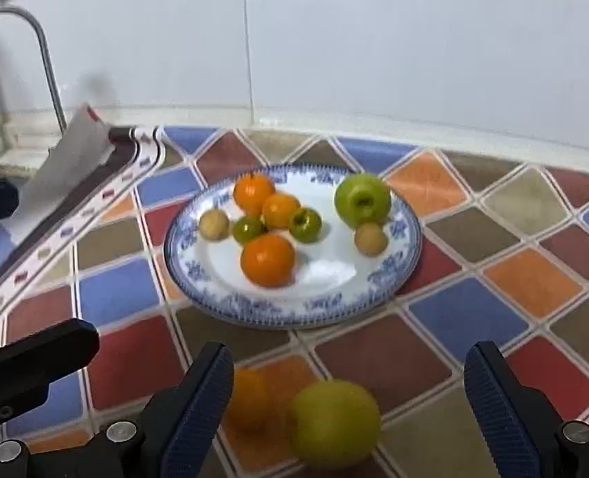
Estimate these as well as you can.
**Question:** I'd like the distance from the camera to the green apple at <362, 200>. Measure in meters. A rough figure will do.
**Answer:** 0.35 m

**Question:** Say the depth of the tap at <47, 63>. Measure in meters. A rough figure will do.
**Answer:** 0.40 m

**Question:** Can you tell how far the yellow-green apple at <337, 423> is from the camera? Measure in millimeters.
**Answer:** 191 mm

